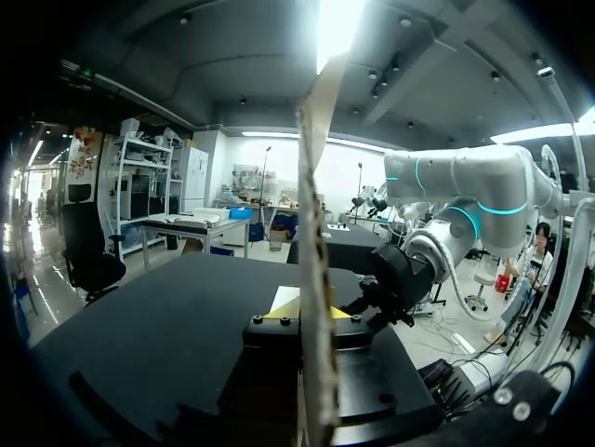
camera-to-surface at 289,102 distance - 3.96 m
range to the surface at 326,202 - 4.72 m
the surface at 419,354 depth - 1.07 m
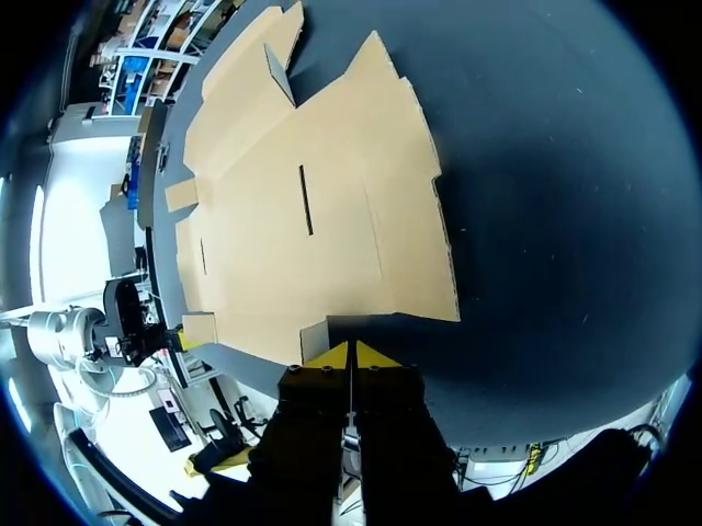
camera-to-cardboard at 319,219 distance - 0.13 m
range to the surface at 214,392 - 2.48 m
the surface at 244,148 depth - 0.17 m
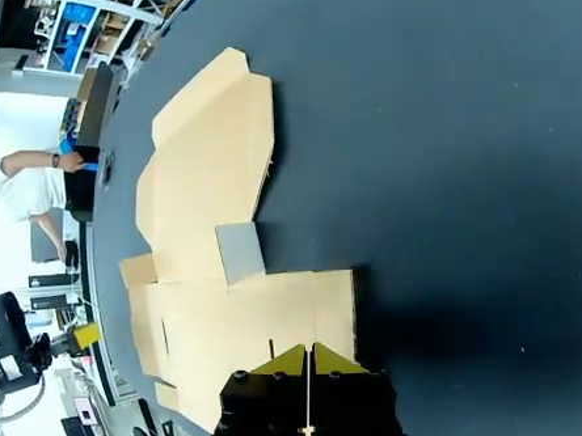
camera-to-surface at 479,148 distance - 0.11 m
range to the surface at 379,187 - 0.14 m
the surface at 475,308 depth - 0.10 m
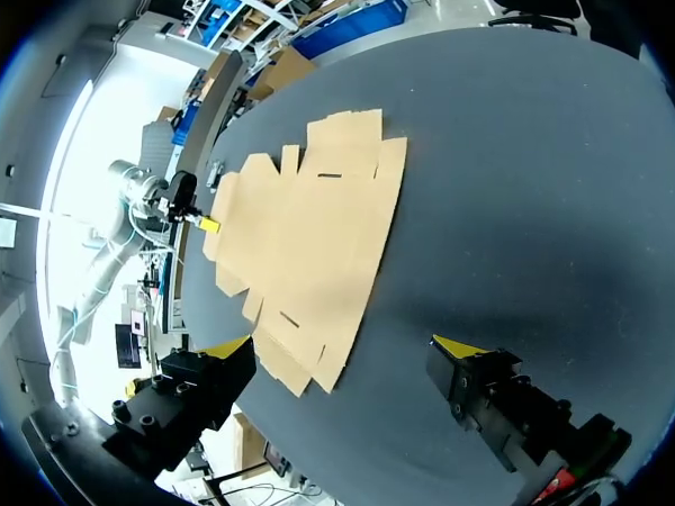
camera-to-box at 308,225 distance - 0.30 m
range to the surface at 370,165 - 0.25 m
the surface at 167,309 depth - 1.19 m
